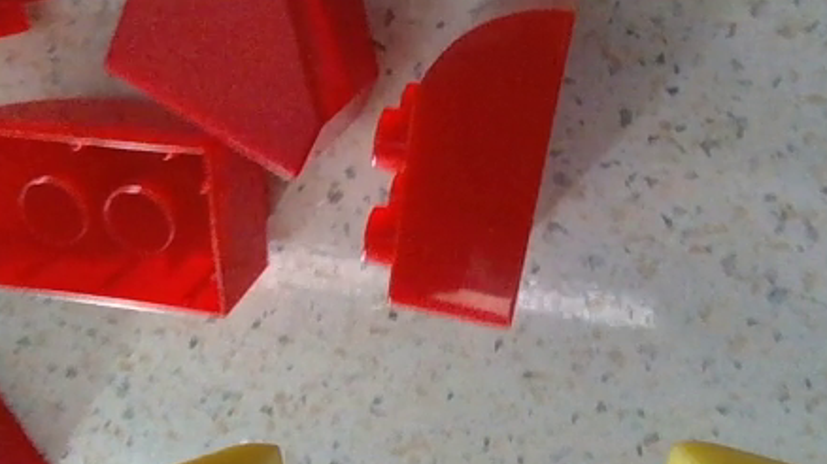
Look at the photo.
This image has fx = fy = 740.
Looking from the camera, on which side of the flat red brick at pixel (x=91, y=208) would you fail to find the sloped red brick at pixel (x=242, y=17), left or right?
Left
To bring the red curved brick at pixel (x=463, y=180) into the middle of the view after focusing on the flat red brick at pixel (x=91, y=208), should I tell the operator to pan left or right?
Right
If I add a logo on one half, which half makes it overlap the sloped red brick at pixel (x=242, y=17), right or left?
Left
